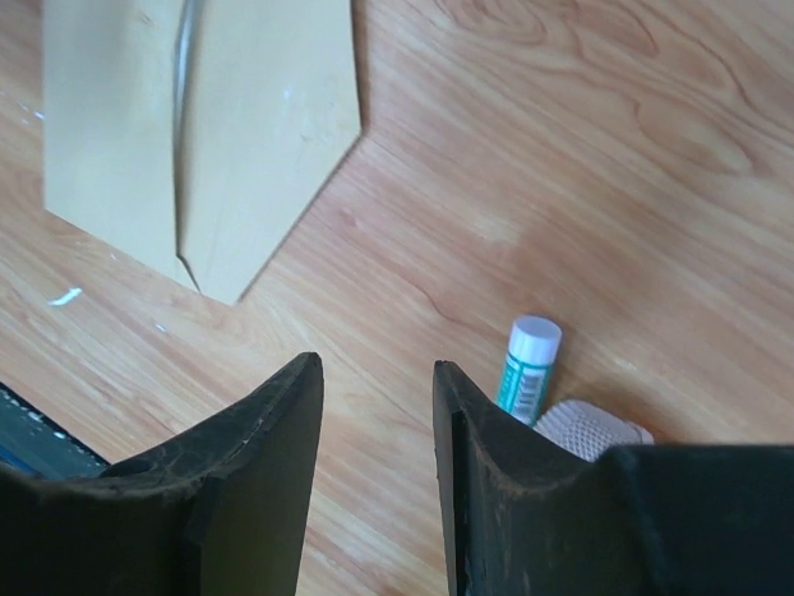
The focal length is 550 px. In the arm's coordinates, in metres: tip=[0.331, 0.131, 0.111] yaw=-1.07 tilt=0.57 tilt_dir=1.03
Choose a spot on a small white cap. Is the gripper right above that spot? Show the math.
Small white cap: pixel (535, 332)
Going straight down, the gripper lands at: (455, 262)
Error right in the picture ≈ 0.037 m
Error up in the picture ≈ -0.022 m
Picture right, in the arm's axes = (cos(yaw), sin(yaw)) = (cos(-1.07), sin(-1.07)) = (0.480, -0.877)
Picture up, in the arm's axes = (-sin(yaw), cos(yaw)) = (0.877, 0.480)
Move = error right × picture right + error up × picture up = 0.037 × (0.480, -0.877) + (-0.022) × (0.877, 0.480) = (-0.002, -0.043) m
New position = tip + move = (0.331, 0.131) + (-0.002, -0.043) = (0.329, 0.088) m
Distance to move = √((-0.002)² + (-0.043)²) = 0.043 m
Lined up (within 0.02 m)? 0.043 ≥ 0.02, so no
